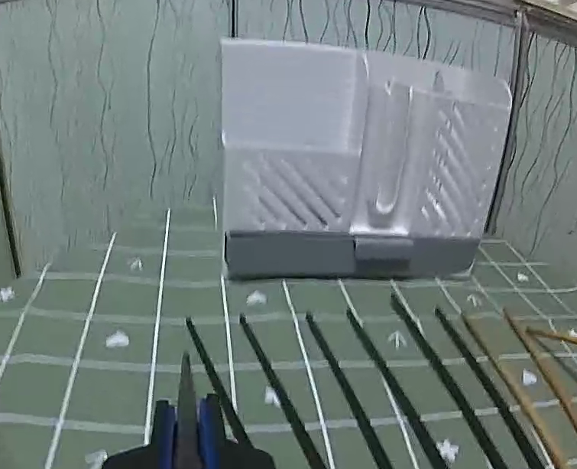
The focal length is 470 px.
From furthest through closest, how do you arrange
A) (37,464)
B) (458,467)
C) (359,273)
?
(359,273)
(458,467)
(37,464)

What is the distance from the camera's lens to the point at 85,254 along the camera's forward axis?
0.375 m

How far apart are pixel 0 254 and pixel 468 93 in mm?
860

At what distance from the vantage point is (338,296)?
0.365m

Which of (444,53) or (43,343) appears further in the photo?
(444,53)

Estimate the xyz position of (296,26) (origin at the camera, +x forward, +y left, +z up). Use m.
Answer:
(0.665, -0.025, 0.314)

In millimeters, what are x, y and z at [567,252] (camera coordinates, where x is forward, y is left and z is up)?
(761, -521, -12)

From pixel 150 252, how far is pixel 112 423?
0.637 feet

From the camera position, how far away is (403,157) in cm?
36.8

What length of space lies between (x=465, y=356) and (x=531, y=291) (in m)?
0.167

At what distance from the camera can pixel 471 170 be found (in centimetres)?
37.6

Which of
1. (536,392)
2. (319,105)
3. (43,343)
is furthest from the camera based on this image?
(319,105)

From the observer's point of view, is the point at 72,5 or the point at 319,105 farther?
the point at 72,5

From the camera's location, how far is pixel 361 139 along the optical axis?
1.151 feet

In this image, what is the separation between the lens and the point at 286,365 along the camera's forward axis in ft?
0.938

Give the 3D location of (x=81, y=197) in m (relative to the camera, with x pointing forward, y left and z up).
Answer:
(0.799, 0.373, 0.075)

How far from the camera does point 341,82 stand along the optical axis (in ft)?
1.118

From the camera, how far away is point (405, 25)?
652mm

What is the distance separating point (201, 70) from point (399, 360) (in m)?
0.558

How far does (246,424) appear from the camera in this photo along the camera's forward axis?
24.0cm

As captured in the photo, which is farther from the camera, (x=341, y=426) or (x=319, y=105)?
(x=319, y=105)

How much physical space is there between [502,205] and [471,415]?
22.10 inches

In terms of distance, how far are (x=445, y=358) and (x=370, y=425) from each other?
0.312 ft
